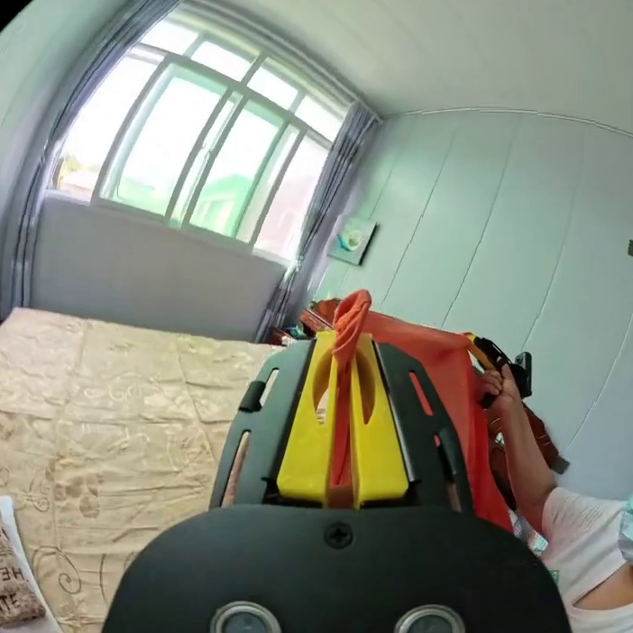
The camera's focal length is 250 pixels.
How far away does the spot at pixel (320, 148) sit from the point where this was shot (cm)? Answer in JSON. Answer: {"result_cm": 280.2}
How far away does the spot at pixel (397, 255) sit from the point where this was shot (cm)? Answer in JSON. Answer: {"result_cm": 233.5}
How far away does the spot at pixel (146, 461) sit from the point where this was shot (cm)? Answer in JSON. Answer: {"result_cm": 76.3}
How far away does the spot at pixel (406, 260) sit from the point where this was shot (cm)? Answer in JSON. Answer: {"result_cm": 224.6}
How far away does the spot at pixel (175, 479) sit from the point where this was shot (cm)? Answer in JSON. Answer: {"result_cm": 75.6}
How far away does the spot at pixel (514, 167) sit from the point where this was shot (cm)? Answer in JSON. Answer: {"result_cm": 151.0}
